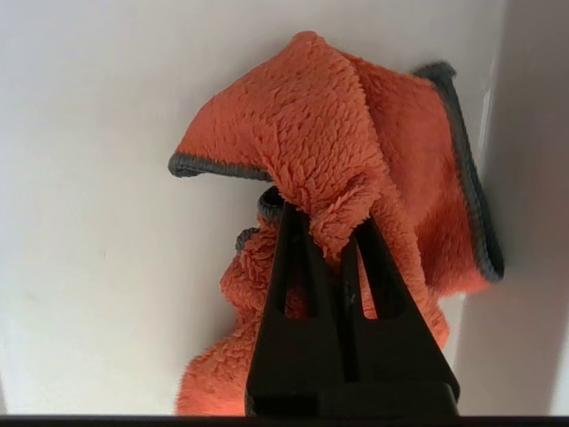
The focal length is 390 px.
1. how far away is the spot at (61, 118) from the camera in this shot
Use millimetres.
152
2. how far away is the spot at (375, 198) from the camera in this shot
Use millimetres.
106
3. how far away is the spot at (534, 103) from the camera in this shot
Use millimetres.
135
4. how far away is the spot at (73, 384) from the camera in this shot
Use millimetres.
182
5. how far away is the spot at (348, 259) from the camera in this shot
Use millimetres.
96
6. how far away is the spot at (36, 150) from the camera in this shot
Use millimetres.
155
